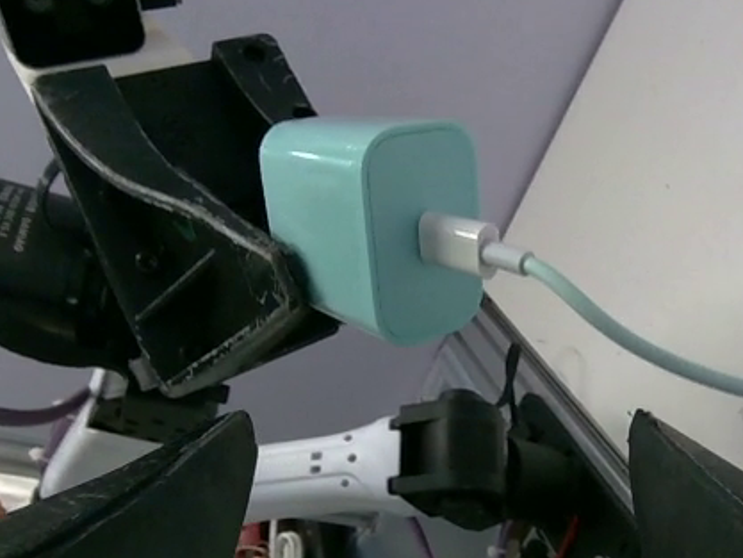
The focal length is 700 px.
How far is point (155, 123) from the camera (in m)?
0.206
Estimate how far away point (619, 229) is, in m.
0.605
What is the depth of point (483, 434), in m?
0.489
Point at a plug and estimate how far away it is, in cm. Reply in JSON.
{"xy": [369, 223], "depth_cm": 12.9}
